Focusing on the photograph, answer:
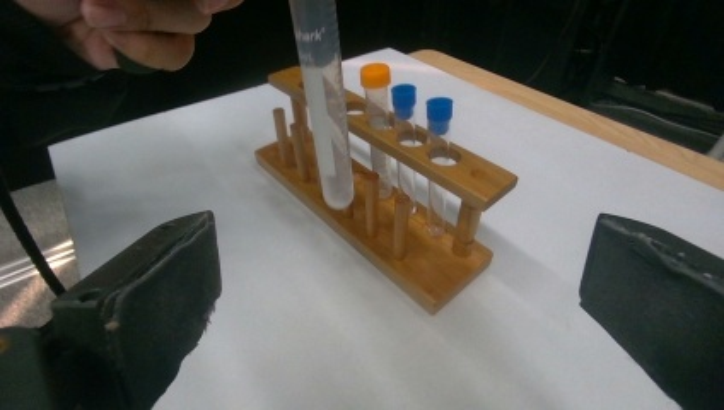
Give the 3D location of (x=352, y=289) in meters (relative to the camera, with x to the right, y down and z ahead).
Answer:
(-0.006, 0.062, 0.270)

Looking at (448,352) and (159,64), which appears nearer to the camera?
(159,64)

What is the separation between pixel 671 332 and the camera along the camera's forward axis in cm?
6.4

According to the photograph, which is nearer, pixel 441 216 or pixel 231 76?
pixel 441 216

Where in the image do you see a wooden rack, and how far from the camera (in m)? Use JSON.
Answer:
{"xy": [427, 257], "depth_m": 0.273}

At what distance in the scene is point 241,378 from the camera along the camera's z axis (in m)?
0.22

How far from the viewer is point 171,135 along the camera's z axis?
43.4 centimetres

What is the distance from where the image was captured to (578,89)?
154.0 cm

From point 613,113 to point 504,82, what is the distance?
1.49m

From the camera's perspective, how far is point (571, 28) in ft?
4.46

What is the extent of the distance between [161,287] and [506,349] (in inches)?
8.87

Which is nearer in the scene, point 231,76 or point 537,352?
point 537,352

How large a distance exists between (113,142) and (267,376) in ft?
1.15

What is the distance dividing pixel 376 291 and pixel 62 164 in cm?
36.8

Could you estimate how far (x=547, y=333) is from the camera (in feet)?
0.79

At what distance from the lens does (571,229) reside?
1.027ft

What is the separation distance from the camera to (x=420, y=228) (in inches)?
11.59

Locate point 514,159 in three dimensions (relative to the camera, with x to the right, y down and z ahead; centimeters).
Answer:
(16.2, -4.7, 39.0)
